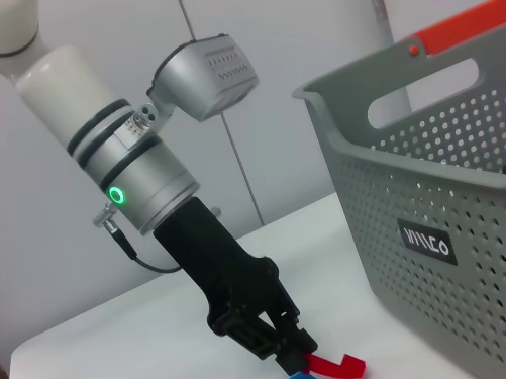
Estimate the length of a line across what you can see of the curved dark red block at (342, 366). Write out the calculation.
Actual size ~ 4.0 cm
Endpoints: (308, 362), (363, 369)
Apparent size = sqrt((363 - 308)**2 + (369 - 362)**2) = 55 px
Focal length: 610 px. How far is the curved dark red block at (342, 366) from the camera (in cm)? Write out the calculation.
Distance from the camera = focal length * actual size / apparent size = 610 * 4.0 / 55 = 44.4 cm
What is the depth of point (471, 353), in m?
0.397
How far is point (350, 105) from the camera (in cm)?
52.7
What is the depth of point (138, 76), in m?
0.764
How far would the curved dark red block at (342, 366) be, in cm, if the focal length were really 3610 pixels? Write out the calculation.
Distance from the camera = focal length * actual size / apparent size = 3610 * 4.0 / 55 = 262.5 cm
